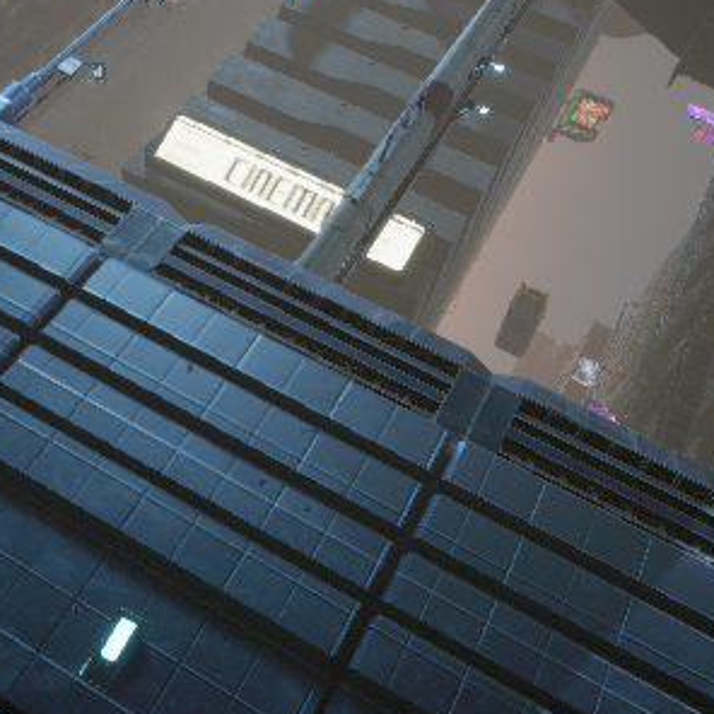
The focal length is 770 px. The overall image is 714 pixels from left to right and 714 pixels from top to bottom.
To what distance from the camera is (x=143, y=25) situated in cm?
5562

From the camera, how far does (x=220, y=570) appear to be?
9.31 m

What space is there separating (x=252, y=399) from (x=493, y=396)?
3698 mm

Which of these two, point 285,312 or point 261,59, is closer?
point 285,312

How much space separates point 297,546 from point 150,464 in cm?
221

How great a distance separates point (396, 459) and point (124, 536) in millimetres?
3765

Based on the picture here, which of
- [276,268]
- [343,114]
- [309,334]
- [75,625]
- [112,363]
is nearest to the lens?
[75,625]

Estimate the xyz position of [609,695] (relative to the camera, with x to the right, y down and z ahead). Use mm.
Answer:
(2941, 4052, 9332)

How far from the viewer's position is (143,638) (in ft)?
29.3

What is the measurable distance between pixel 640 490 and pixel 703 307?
20.6 m

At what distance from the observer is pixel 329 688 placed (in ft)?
30.2

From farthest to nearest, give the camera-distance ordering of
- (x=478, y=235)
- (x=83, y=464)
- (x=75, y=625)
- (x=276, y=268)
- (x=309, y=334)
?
(x=478, y=235)
(x=276, y=268)
(x=309, y=334)
(x=83, y=464)
(x=75, y=625)

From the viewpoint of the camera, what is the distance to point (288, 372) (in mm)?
11007

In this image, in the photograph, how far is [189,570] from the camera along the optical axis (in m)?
9.25

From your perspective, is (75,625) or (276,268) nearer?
(75,625)

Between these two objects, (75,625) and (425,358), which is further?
(425,358)

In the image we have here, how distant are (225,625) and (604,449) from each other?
20.4 feet

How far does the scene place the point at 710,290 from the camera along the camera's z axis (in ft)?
100

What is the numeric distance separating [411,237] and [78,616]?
20.7 m

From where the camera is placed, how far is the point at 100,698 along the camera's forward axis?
8478 mm

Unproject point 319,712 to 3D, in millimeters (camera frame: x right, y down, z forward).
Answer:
(-483, 4269, 9026)

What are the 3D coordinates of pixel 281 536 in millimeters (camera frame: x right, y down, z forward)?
(-1010, 2309, 9682)

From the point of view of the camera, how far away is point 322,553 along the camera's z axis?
380 inches
